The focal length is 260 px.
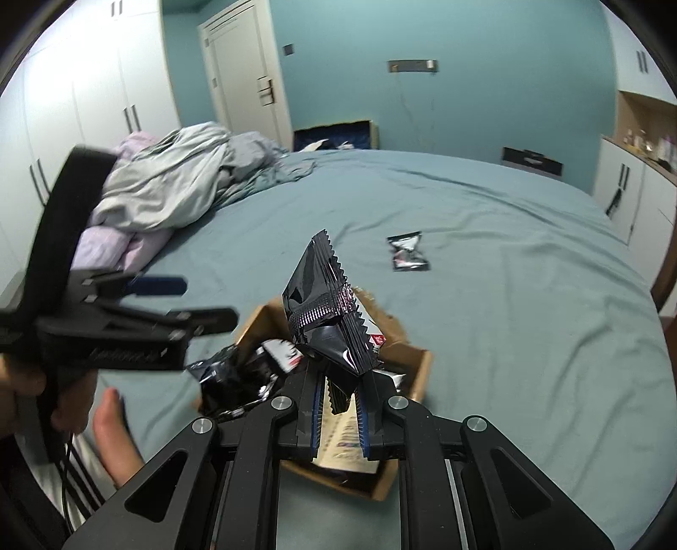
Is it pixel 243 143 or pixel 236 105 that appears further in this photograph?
pixel 236 105

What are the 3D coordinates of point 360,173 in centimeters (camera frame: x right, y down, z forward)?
(7.0, -34.4, 74.6)

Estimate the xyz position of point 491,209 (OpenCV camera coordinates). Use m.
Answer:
(0.351, -0.175, 0.505)

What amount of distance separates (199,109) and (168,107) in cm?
103.5

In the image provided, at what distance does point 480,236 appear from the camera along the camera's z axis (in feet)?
1.423

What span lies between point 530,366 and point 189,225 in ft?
2.696

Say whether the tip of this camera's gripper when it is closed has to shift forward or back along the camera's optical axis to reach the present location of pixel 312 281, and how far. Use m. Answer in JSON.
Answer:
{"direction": "back", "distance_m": 0.030}

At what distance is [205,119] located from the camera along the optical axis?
2.112m

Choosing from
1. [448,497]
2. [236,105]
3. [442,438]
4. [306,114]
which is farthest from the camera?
[236,105]

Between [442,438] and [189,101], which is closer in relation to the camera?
[442,438]

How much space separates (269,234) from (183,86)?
8.674 ft

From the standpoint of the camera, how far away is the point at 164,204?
21.60 inches

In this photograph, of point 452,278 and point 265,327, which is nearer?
point 265,327

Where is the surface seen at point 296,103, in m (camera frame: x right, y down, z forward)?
(-0.342, -1.540, 1.783)

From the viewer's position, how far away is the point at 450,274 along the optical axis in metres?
0.374

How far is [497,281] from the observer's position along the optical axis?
346 mm

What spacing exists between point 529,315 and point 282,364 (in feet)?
1.073

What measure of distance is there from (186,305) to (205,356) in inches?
5.23

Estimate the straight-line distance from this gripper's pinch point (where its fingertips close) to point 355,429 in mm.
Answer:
94

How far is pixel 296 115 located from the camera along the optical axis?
6.125 ft

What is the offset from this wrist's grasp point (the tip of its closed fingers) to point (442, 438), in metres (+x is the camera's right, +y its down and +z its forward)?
(0.030, 0.009, -0.066)

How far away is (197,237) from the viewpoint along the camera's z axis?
584mm

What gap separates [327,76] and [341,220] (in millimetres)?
1763

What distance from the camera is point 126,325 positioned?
0.094 m

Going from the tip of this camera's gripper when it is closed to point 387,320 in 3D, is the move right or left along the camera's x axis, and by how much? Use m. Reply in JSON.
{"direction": "right", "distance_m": 0.044}

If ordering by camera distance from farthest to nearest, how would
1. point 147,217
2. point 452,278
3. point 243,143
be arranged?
point 243,143 → point 147,217 → point 452,278

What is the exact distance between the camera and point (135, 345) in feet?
0.294
